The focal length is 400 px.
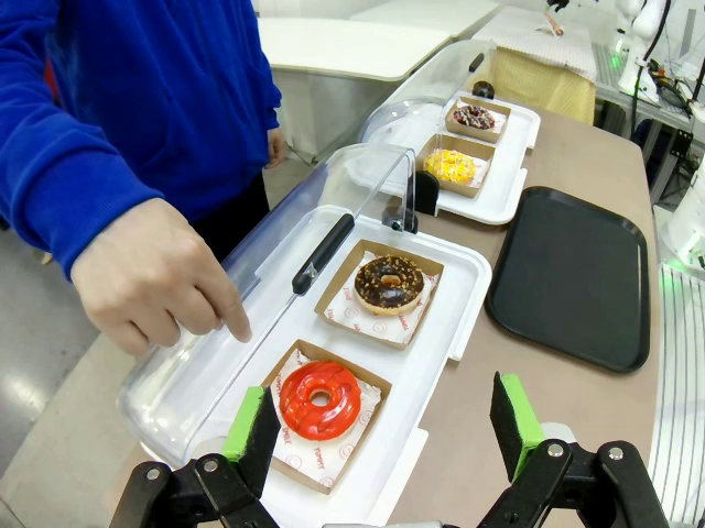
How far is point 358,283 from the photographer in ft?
1.750

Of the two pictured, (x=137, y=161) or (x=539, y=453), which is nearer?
(x=539, y=453)

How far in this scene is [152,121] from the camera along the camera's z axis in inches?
22.36

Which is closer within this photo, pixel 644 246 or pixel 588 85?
pixel 644 246

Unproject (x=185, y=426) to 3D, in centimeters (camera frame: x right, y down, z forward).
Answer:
(-13.1, 12.3, 27.9)

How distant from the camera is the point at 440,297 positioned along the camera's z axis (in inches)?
21.30

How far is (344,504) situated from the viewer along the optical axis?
0.371 meters

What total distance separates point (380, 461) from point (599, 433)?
0.910 feet

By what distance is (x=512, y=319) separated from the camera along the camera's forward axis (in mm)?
520

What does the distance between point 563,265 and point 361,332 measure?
0.345 meters

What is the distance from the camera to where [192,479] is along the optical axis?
0.092 meters

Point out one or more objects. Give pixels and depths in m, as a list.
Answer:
- red donut (321, 399): 0.439 m

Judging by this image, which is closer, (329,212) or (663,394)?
(329,212)

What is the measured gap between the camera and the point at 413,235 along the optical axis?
0.596 m

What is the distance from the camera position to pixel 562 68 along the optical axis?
3.819 ft

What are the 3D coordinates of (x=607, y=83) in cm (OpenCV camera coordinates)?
(97.3, -71.5, 118.8)

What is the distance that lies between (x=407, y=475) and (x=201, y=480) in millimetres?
338

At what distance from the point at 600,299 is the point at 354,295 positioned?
0.380 m
